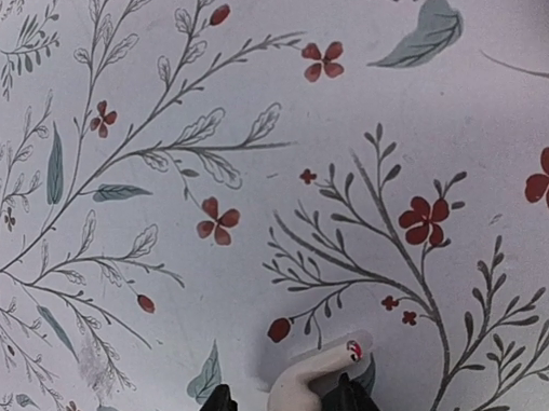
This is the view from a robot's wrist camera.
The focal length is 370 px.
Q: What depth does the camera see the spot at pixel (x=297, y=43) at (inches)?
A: 3.8 inches.
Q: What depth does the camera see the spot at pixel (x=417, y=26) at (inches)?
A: 3.3 inches.
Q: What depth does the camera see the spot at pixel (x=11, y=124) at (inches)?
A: 6.1 inches.
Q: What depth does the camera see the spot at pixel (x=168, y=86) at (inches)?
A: 4.5 inches.
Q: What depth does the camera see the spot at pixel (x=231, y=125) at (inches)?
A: 4.1 inches.
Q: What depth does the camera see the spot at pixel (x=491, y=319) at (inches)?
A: 3.1 inches.
